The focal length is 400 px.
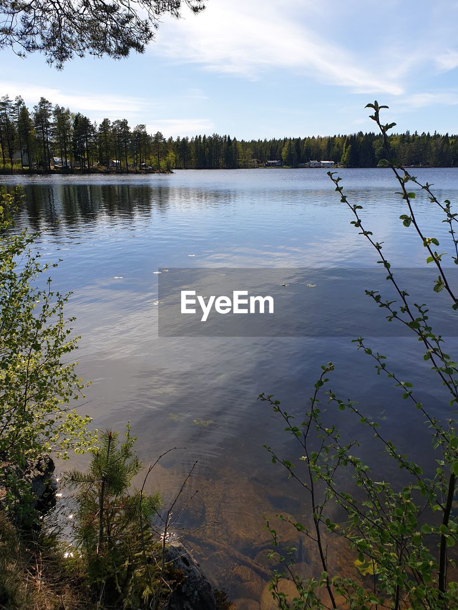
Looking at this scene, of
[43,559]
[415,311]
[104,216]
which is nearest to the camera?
[43,559]

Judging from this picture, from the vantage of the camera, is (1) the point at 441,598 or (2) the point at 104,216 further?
(2) the point at 104,216

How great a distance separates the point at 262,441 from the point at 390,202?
158ft

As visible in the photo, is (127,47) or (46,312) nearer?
(46,312)

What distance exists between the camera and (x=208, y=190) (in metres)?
73.7

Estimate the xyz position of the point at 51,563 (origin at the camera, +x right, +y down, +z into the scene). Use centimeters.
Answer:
(-194, 282, 434)

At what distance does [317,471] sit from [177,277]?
53.5 feet

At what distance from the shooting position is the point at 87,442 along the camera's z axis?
5.09m

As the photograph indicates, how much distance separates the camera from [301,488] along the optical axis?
21.8 feet

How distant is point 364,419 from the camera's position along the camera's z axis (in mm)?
3253

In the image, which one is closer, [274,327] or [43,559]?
[43,559]

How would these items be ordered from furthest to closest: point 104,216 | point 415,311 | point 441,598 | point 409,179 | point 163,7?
point 104,216 → point 415,311 → point 163,7 → point 441,598 → point 409,179

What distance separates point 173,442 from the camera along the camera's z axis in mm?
7637

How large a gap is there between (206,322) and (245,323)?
1320 mm

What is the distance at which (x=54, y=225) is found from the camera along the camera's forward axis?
3356 centimetres

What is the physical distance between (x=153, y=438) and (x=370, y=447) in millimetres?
4202

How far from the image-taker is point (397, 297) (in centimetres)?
1621

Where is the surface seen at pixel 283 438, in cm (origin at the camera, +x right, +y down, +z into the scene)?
(107, 262, 779)

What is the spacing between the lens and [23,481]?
4.32 metres

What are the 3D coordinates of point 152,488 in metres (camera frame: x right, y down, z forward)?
(-1.25, 3.00, 6.49)

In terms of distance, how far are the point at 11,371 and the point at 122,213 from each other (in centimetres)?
3942

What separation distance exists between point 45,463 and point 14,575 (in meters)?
2.21

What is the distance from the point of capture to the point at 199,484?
6.62m
